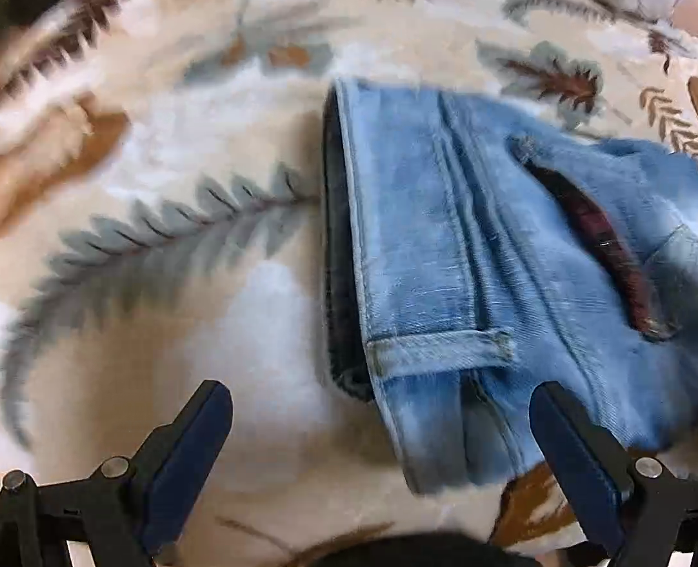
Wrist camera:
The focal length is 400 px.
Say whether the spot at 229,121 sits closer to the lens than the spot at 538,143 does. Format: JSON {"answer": false}
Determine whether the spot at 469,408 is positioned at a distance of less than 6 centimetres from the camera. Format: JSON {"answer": false}
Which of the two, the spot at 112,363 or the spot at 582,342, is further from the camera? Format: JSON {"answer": "spot at 112,363"}
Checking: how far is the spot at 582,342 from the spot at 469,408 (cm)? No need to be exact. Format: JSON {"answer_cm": 5}
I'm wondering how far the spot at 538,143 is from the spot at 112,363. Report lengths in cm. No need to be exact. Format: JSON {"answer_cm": 24}
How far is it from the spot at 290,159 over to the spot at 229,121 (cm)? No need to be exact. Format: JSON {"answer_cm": 5}
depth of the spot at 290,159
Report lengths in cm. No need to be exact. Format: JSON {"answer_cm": 21}
